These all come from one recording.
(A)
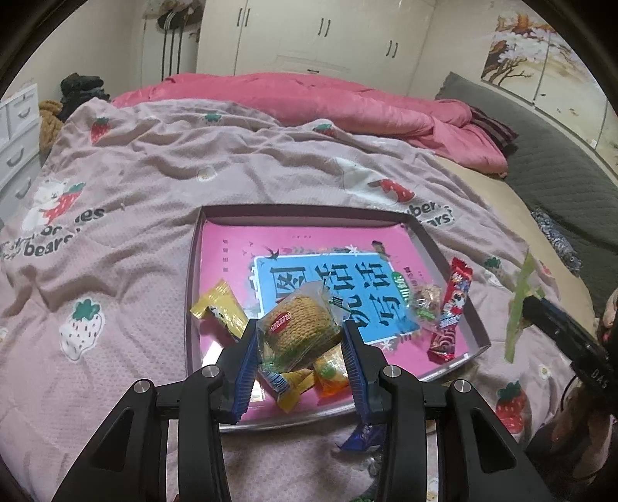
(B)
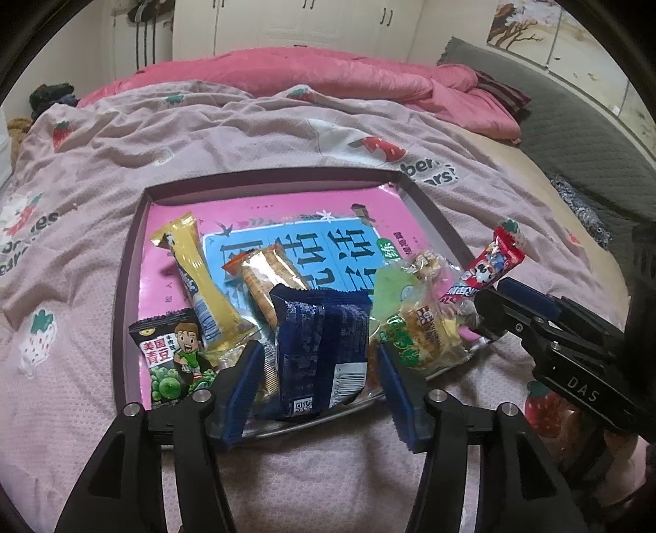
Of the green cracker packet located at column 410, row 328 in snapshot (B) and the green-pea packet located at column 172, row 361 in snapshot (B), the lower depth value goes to the green-pea packet.
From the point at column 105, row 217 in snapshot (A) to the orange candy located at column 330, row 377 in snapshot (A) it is 31.3 centimetres.
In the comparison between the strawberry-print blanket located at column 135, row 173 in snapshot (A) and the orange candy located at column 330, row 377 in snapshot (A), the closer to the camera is the orange candy.
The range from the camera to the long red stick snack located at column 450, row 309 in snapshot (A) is 22.0 centimetres.
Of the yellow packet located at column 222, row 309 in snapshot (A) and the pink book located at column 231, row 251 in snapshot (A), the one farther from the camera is the pink book.
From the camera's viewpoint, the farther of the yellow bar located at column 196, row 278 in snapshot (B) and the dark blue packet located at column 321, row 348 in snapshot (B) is the yellow bar.
